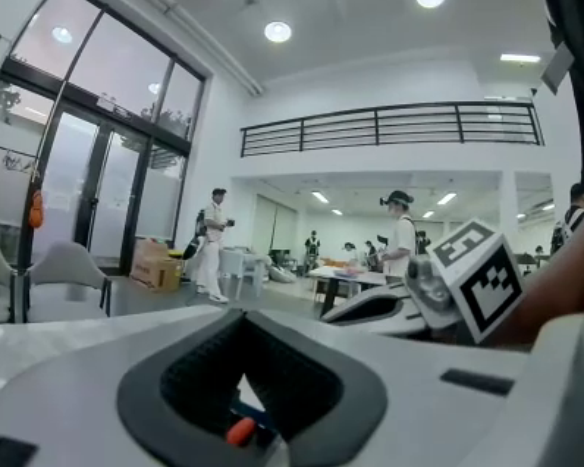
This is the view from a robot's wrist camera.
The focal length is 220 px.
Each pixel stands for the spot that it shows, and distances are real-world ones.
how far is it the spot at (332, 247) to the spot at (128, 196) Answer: Straight line: 604 centimeters.
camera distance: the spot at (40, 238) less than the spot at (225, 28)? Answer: yes
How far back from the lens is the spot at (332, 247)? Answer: Somewhere near 739 centimeters.
